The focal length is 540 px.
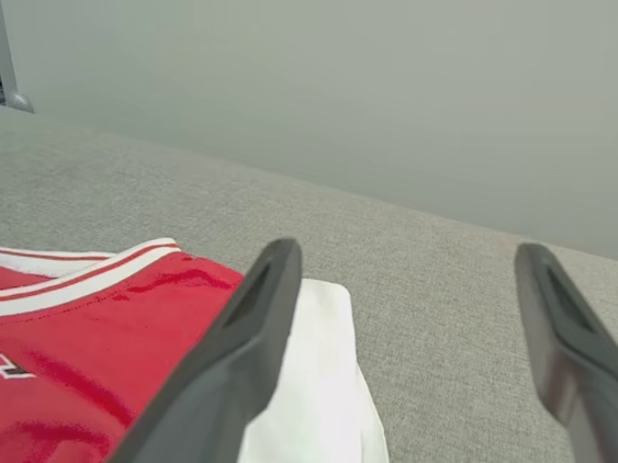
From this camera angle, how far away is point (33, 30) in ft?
2.565

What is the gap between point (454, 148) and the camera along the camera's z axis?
0.625m

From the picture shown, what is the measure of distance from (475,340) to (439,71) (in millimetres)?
377

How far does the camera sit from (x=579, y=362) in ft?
0.240

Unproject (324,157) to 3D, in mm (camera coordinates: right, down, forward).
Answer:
(22, -97, 702)

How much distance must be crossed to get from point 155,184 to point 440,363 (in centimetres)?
25.4

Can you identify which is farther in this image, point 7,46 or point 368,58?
point 7,46

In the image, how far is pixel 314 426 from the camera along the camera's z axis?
0.226 meters

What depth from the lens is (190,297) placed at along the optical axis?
0.970 ft

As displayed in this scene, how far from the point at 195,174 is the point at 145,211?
0.071m

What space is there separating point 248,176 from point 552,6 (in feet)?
1.151

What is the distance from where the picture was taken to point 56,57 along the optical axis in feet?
2.600

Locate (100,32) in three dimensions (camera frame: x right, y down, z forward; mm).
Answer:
(-272, -264, 739)

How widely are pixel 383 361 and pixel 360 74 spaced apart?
1.400 feet

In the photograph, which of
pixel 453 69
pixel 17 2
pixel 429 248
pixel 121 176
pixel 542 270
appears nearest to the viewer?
pixel 542 270

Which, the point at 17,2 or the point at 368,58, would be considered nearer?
the point at 368,58

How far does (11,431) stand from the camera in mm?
181

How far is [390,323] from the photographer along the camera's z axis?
309 mm

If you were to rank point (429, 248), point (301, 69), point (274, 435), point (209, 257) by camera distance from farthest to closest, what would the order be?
1. point (301, 69)
2. point (429, 248)
3. point (209, 257)
4. point (274, 435)

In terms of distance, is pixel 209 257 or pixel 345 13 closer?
pixel 209 257

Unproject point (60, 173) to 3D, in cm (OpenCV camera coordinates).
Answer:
(-18.0, -4.3, 42.2)

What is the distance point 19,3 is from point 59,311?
659 mm

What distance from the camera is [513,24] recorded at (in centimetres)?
53.0
